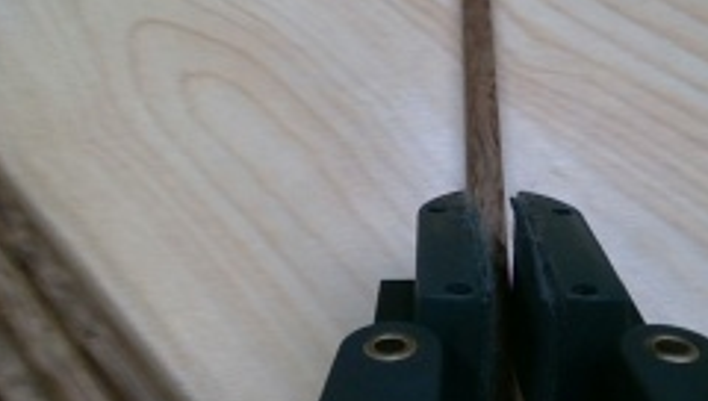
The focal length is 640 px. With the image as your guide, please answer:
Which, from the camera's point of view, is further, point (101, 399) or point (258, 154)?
point (258, 154)

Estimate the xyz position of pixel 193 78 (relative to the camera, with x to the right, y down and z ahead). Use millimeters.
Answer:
(-34, -26, 144)

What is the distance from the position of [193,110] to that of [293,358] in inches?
2.33

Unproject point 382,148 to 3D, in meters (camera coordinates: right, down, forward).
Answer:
(0.006, -0.010, 0.129)

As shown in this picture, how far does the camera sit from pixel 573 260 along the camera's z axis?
80mm

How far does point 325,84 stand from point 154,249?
0.048m

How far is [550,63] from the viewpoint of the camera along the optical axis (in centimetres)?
13.6

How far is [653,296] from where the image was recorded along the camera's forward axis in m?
0.105

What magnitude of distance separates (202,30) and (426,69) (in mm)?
52

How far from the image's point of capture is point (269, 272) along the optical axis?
11.7 centimetres

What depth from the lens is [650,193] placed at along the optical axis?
0.116 m

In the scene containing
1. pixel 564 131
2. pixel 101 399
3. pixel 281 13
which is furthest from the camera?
pixel 281 13

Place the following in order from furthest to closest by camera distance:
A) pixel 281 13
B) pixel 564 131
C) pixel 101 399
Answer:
pixel 281 13 > pixel 564 131 > pixel 101 399

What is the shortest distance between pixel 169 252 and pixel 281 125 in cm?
3.4

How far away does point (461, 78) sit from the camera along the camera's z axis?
0.136m

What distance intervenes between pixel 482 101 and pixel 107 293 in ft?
0.263

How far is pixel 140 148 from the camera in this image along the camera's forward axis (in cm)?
13.5

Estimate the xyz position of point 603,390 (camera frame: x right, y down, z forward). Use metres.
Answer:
(0.030, 0.023, 0.073)

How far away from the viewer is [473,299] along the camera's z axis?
0.246 feet

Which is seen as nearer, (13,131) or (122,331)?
(122,331)

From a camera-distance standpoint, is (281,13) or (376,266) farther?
(281,13)

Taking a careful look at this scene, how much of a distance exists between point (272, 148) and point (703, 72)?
9.2 centimetres

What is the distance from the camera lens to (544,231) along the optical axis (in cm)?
8.8
